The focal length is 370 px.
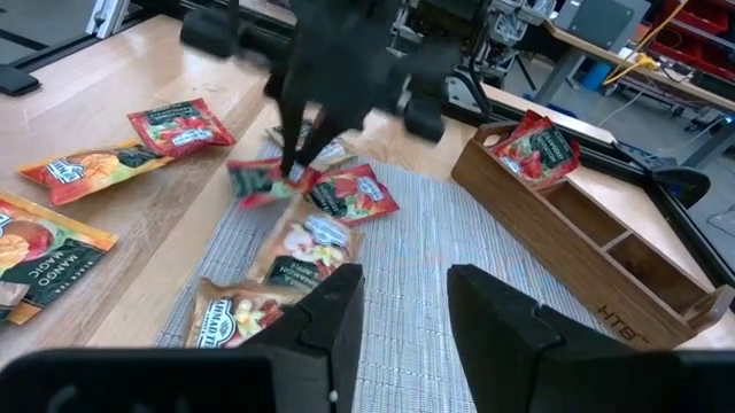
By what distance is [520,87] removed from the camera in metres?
3.168

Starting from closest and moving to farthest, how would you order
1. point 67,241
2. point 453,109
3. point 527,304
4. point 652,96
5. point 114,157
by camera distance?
point 527,304 → point 67,241 → point 114,157 → point 453,109 → point 652,96

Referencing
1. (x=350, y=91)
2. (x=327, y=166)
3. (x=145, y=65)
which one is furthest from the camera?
(x=145, y=65)

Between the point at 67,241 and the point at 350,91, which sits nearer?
the point at 350,91

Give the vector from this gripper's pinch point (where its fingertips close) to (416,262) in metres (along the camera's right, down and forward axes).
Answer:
(0.026, 0.025, 0.192)

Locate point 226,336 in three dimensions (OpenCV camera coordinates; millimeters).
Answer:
(-79, 71, 204)

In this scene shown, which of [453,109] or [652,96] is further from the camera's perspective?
[652,96]

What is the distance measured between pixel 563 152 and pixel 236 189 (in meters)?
0.308

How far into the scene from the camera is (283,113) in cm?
25.4

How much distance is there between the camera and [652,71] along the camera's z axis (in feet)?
5.976

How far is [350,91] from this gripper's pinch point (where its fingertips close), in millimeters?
124

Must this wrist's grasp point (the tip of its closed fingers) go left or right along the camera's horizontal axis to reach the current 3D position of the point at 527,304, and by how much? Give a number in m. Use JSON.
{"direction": "right", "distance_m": 0.021}

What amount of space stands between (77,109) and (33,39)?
7.032ft

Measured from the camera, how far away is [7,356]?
0.574 ft

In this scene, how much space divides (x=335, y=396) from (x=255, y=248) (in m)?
0.211

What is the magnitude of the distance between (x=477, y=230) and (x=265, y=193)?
19.7 cm

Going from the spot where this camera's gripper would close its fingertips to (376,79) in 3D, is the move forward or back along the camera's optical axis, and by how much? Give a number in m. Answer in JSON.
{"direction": "forward", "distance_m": 0.091}

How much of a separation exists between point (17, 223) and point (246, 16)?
1.323ft

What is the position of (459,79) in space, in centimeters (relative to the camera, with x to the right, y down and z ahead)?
(13.1, -18.9, 54.4)

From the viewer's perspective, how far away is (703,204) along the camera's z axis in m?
2.633

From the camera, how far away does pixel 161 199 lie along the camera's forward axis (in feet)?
0.881

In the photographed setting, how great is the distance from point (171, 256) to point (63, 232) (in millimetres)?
62

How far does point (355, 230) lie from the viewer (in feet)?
1.002

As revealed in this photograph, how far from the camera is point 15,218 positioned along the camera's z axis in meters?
0.218

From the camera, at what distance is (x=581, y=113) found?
9.759 feet

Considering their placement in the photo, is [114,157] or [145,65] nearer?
[114,157]

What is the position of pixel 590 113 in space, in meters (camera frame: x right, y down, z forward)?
(1.819, -0.787, 3.038)
